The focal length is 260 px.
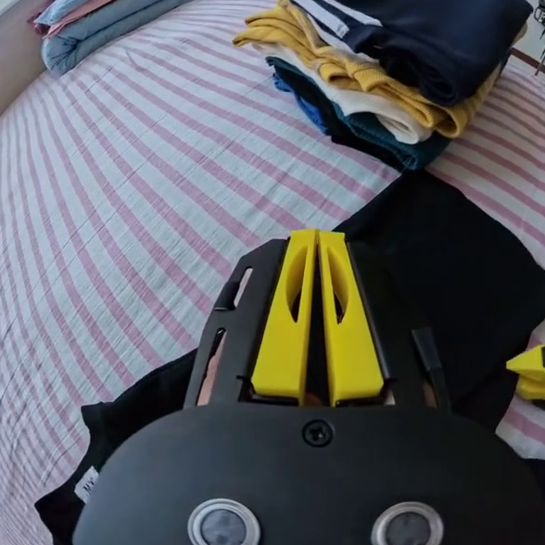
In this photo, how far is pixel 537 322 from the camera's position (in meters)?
0.15

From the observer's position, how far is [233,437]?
53 mm

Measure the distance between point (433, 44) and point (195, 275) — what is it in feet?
0.95

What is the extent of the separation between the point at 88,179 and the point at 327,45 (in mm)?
358

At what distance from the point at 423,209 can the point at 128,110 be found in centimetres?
46.3

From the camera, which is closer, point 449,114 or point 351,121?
point 449,114

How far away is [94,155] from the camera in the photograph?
0.33 metres

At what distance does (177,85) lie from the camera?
35.0 cm

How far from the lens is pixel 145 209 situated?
0.28 meters

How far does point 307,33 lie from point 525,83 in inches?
15.69

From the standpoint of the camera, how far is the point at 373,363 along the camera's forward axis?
0.225ft

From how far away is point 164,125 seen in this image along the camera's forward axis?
320 mm

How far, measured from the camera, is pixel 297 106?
28.8cm

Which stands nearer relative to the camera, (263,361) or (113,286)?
(263,361)

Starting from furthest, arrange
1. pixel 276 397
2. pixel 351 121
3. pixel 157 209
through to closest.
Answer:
pixel 157 209
pixel 351 121
pixel 276 397

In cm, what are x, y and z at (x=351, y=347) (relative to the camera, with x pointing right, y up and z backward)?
(2.3, -2.3, -7.4)

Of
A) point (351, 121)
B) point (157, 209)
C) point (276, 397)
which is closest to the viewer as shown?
point (276, 397)

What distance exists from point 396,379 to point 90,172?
16.92 inches

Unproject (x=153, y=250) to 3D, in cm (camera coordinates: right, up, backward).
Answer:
(-12.3, 1.9, -25.6)

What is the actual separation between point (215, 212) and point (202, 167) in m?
0.07

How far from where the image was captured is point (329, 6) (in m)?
0.16

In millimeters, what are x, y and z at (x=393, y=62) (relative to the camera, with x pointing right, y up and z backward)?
(95, 170, -152)

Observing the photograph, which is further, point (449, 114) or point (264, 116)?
point (264, 116)
